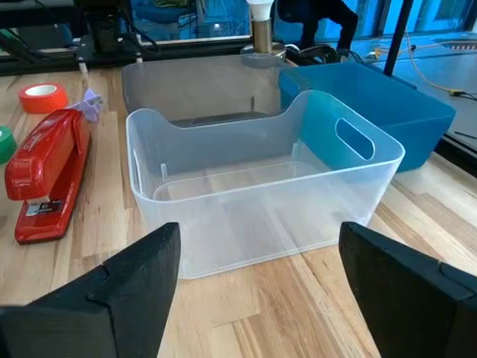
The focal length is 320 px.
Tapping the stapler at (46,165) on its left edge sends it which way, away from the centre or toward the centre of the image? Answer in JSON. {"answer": "toward the centre"}
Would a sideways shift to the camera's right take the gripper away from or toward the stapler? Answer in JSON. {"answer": "away from"}
